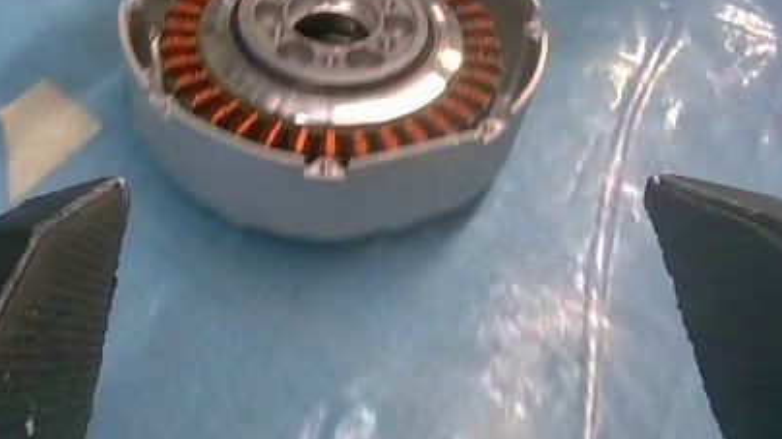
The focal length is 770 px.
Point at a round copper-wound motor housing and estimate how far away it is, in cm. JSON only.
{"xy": [335, 76], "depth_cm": 16.3}
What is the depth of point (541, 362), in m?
0.154
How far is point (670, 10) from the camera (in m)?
0.234
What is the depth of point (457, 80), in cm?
17.0
